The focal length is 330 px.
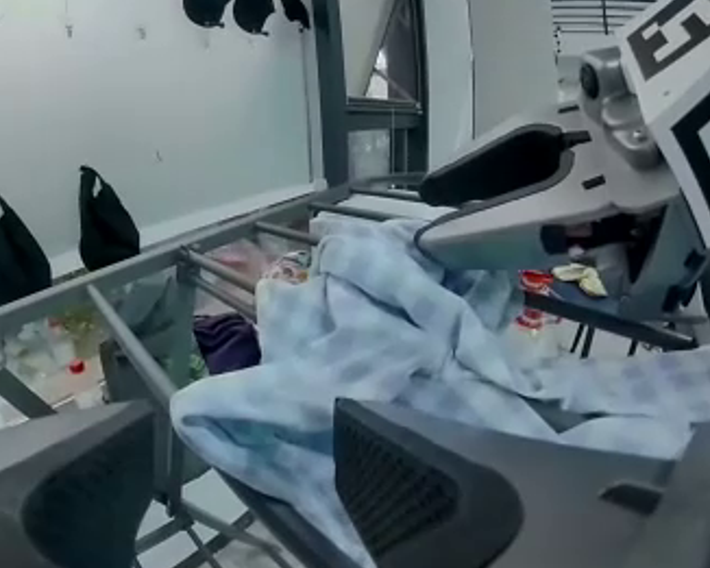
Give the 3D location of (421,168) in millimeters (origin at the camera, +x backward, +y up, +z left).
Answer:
(-1907, 654, -406)

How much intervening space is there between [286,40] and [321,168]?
0.466 m

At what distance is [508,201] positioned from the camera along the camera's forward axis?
6.54 inches

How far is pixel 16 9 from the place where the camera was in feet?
0.863

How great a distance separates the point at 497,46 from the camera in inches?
57.14

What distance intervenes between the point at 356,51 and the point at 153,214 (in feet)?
3.842

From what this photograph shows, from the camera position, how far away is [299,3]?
84.1 cm

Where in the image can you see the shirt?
(458,353)

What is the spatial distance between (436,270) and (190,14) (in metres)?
0.887

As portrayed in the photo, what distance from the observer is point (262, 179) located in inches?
38.12

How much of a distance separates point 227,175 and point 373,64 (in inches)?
42.89

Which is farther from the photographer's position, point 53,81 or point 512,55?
point 512,55

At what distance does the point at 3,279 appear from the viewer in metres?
0.383

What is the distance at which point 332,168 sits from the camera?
1165mm

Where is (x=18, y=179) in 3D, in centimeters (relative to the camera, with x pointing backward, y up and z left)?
(-38.7, 18.8, 62.4)

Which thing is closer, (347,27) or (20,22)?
(20,22)

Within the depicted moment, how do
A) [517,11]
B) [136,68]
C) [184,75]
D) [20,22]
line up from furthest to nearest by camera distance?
[517,11], [184,75], [136,68], [20,22]

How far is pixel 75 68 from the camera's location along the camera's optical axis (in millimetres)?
411
